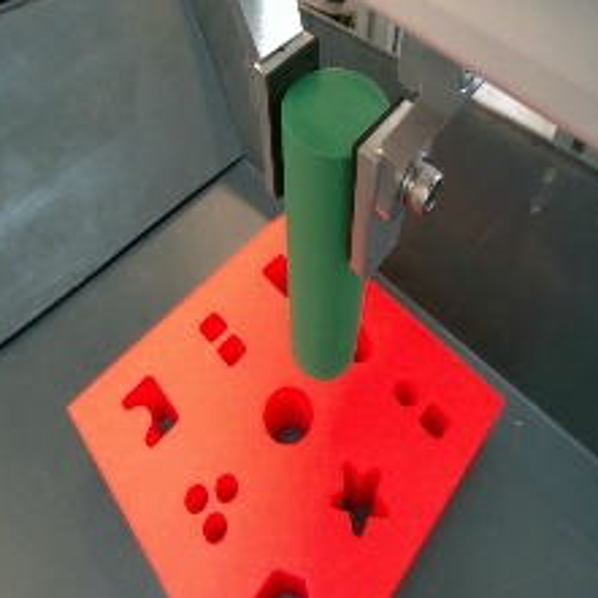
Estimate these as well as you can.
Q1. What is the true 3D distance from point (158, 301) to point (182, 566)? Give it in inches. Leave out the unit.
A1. 8.6

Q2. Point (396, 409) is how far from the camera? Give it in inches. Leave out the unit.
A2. 12.0

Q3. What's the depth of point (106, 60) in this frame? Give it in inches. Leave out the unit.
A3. 18.1

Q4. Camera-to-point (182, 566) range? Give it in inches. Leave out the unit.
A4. 10.1

